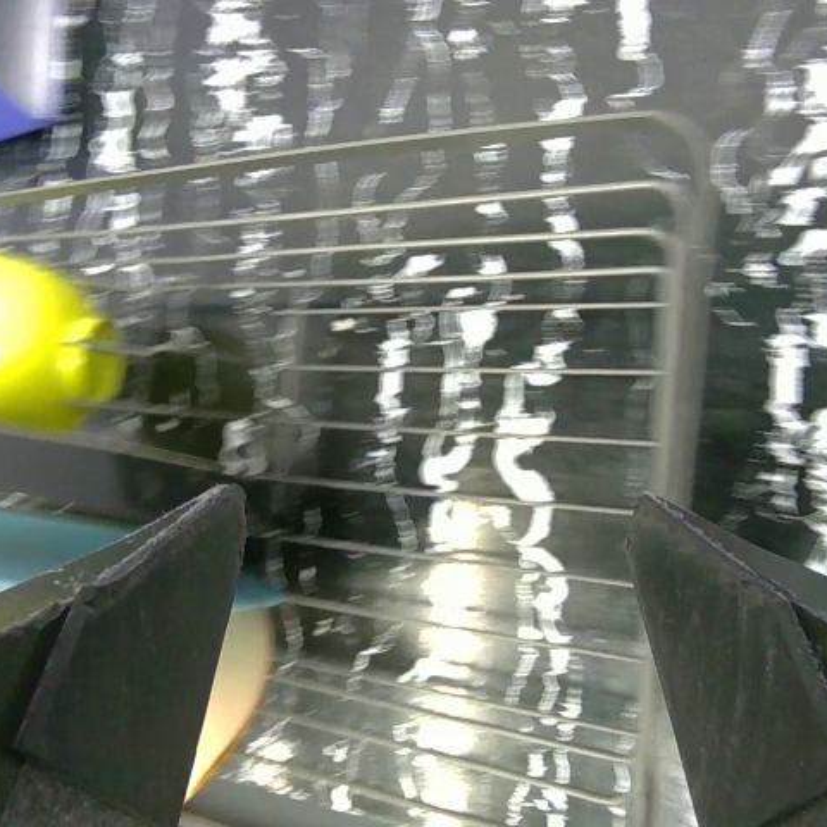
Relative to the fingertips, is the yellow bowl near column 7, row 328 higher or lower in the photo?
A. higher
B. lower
A

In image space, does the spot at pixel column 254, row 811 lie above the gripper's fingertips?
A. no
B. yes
A

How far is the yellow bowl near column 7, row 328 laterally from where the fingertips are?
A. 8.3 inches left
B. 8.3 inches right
A

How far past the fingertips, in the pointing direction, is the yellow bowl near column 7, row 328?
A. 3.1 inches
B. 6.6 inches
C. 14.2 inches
B

